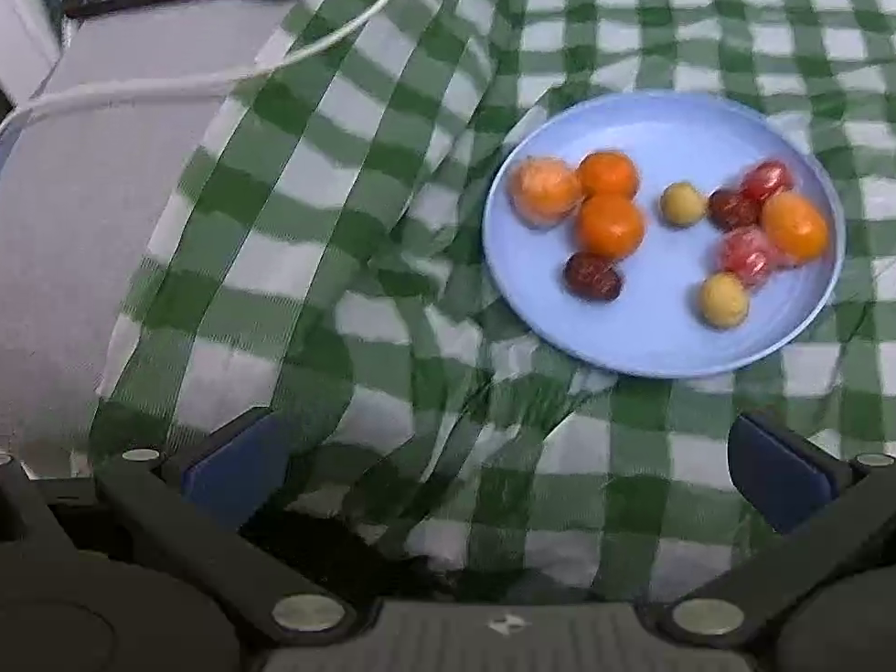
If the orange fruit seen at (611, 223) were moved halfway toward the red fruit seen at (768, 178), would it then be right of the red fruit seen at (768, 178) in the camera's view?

No

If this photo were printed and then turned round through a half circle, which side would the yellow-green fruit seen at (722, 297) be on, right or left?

Left

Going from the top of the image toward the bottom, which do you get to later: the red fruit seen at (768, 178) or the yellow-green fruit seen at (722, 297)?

The yellow-green fruit

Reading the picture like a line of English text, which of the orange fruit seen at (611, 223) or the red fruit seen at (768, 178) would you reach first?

The orange fruit

